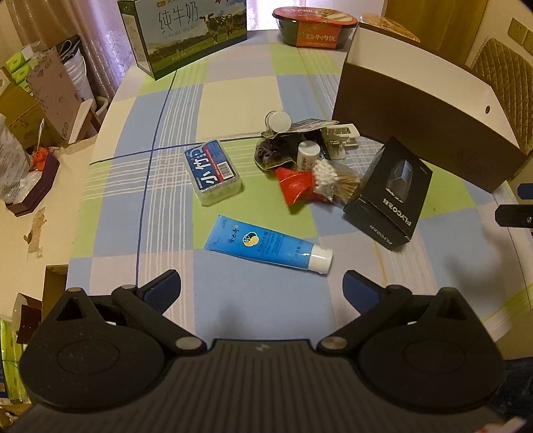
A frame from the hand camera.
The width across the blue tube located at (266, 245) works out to 4 cm.
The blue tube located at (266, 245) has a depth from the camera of 26 cm.
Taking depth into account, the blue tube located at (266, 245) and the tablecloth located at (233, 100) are 29 cm apart.
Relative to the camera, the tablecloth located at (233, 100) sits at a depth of 41 cm.
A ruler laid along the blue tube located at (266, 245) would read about 14 cm.
